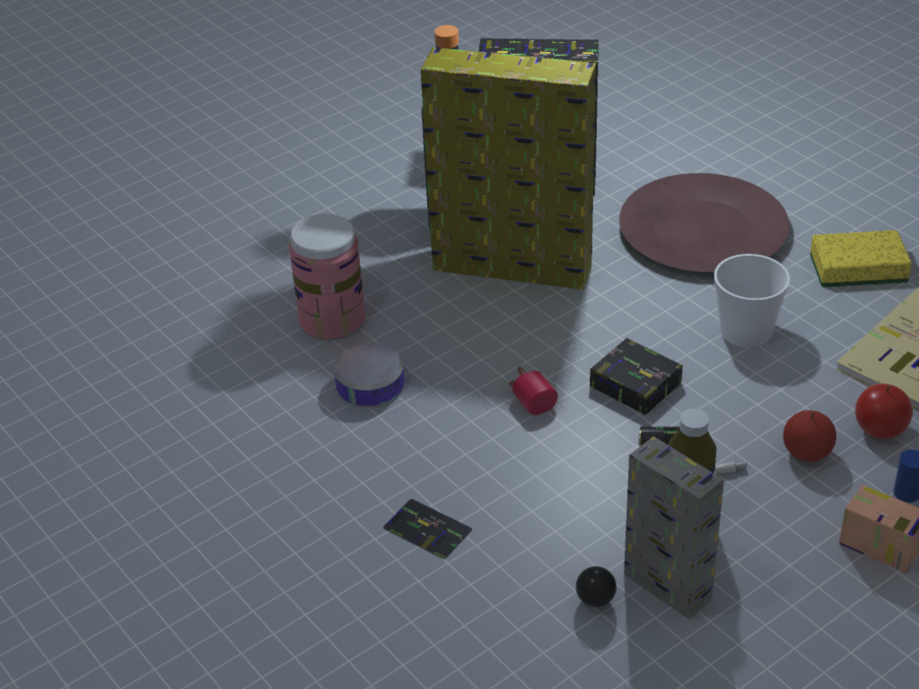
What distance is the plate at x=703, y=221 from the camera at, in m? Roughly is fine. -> 2.2 meters
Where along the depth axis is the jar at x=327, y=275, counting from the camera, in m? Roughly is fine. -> 1.9 meters
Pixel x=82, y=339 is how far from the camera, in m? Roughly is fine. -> 2.0 meters
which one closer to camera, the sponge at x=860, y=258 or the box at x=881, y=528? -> the box
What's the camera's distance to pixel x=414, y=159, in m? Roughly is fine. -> 2.3 meters
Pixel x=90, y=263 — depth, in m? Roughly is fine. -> 2.1 meters
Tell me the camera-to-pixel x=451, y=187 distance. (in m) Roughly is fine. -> 2.0 meters
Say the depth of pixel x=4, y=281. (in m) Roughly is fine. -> 2.1 meters
